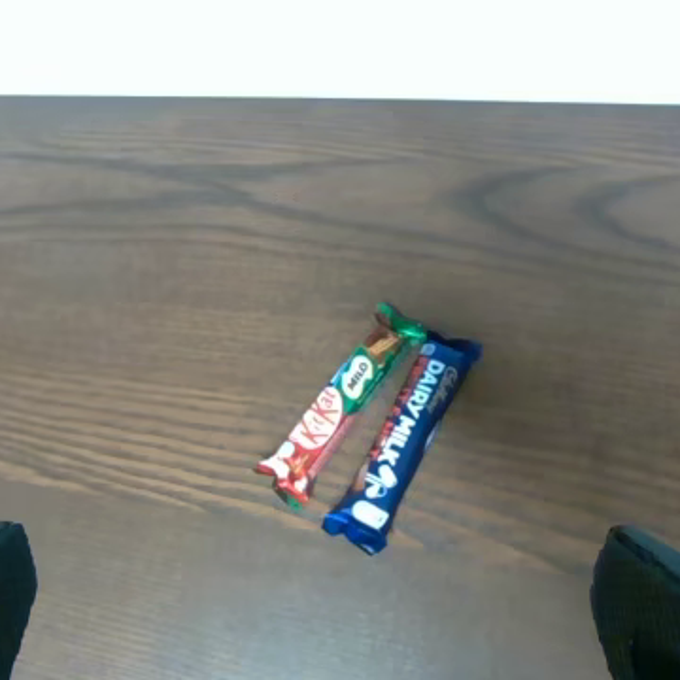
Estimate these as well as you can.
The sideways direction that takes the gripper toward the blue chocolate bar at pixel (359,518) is right.
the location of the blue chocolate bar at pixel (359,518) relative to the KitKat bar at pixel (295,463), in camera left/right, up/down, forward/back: 3.7 centimeters to the right, 2.7 centimeters down and 2.1 centimeters back
